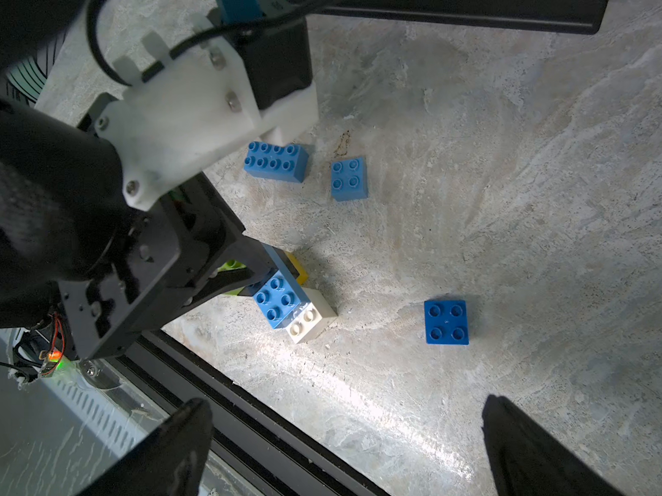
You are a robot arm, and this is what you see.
Tell me the gap between the fingertips and the square blue brick at (446, 313). Roughly is fine. 156 mm
